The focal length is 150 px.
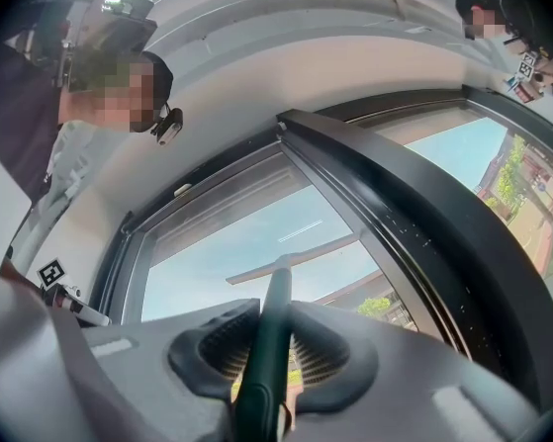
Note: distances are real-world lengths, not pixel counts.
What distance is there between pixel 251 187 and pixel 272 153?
5.86 inches

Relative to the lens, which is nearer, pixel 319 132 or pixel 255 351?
pixel 255 351

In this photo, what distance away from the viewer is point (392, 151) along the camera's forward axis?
17.6cm

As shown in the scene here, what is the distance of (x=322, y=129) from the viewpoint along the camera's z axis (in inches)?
11.57

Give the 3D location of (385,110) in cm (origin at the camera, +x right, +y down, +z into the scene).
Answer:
(50.7, -52.3, 52.2)

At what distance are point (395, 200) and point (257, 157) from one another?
455 millimetres

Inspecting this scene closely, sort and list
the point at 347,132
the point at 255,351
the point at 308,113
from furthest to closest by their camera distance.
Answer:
1. the point at 308,113
2. the point at 347,132
3. the point at 255,351

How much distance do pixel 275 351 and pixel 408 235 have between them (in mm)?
183

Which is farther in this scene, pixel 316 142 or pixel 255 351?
pixel 316 142

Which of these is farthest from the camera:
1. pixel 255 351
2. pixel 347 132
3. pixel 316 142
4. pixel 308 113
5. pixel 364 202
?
pixel 308 113

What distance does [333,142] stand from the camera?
0.255m

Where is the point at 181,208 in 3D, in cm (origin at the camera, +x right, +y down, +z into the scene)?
(-39.4, -5.7, 56.0)

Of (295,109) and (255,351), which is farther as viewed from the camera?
(295,109)

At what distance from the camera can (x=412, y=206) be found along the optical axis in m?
0.137

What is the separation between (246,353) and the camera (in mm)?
78

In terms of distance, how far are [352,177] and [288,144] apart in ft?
0.896

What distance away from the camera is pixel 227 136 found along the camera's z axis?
0.533 metres

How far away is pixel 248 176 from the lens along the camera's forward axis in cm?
56.1

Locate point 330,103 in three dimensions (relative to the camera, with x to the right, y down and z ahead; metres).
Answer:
(0.234, -0.509, 0.537)

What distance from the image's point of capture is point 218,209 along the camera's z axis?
583 mm

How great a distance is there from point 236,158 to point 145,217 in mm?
447

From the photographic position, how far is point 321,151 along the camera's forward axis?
30.2cm

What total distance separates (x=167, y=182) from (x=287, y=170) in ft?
1.704
